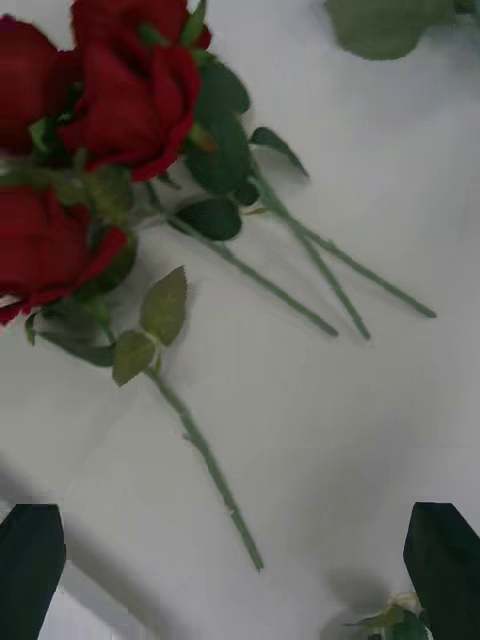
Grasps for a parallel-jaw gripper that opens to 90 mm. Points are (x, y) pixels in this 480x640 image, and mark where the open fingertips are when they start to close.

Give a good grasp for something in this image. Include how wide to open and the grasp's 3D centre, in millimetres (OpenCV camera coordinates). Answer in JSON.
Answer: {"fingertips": [[87, 352], [180, 358]], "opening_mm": 59, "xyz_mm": [-66, 23, 253]}

